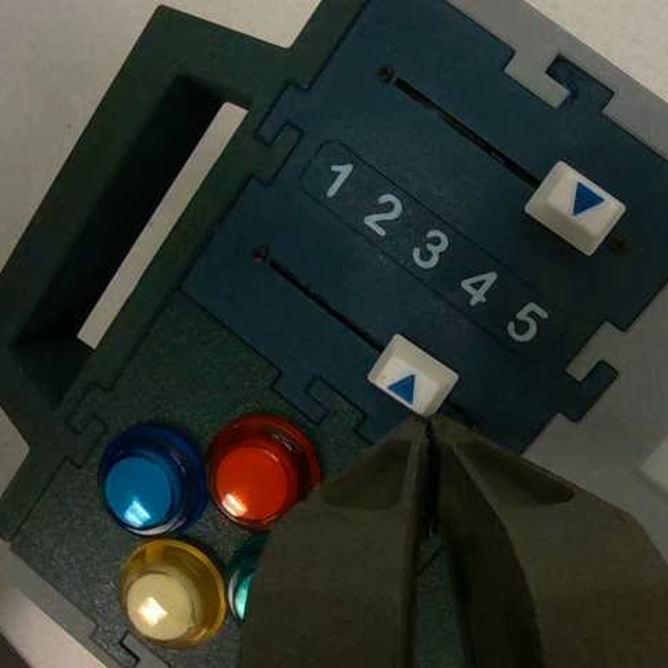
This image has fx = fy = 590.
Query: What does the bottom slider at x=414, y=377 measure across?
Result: Roughly 0.014 metres
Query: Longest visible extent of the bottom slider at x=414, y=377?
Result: Roughly 0.019 metres
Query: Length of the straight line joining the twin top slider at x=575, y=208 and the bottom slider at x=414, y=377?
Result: Roughly 0.053 metres
